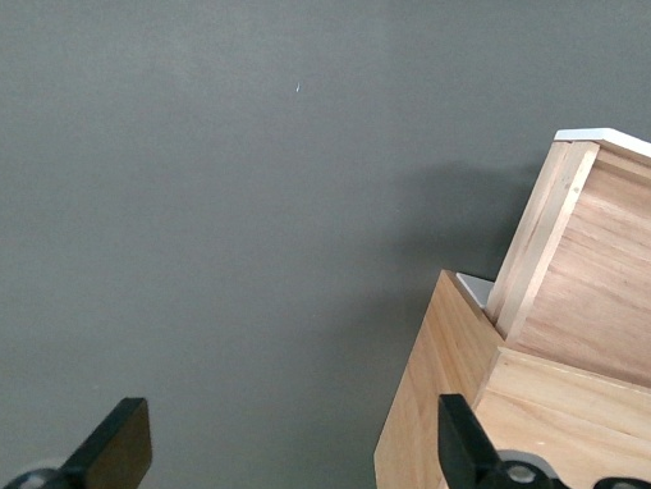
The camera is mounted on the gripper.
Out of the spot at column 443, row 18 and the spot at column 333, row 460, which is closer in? The spot at column 443, row 18.
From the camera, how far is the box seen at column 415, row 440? Roughly 0.483 m.
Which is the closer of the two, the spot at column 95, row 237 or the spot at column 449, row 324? The spot at column 449, row 324.
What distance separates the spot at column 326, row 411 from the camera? Roughly 0.611 m.
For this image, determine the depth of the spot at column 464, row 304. Roughly 0.457 m.
